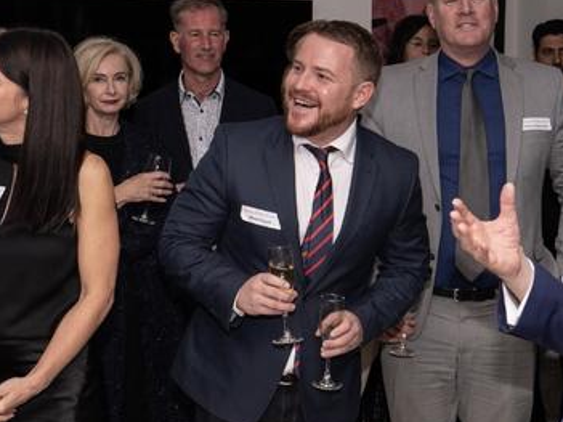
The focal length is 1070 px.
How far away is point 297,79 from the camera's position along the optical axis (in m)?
3.08

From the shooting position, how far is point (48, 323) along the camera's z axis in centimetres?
291

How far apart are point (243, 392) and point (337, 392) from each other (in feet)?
0.95

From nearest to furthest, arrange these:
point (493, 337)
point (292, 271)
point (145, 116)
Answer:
1. point (292, 271)
2. point (493, 337)
3. point (145, 116)

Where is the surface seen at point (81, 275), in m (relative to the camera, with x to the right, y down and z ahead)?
(-0.55, 0.17, 2.93)

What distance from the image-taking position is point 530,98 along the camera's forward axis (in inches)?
137

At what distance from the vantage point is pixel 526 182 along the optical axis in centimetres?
345

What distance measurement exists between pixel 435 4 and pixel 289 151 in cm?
86

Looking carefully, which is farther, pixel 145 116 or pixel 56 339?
pixel 145 116

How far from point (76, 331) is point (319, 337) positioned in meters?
0.67

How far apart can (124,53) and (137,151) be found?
401 mm

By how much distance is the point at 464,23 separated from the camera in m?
3.47

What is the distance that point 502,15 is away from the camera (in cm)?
805

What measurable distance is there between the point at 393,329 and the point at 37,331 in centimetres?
108

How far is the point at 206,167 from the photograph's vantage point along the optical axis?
3134 mm

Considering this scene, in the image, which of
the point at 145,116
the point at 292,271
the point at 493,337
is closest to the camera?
the point at 292,271

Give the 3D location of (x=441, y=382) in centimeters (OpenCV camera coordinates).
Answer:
(52, 56, 349)

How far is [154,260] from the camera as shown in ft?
13.2

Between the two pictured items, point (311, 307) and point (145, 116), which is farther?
point (145, 116)

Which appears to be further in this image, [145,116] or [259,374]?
[145,116]

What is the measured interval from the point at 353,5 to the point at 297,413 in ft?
11.5

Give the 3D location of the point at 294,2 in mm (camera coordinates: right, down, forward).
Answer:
(70, -1139, 5850)

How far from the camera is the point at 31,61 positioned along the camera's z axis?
9.42ft
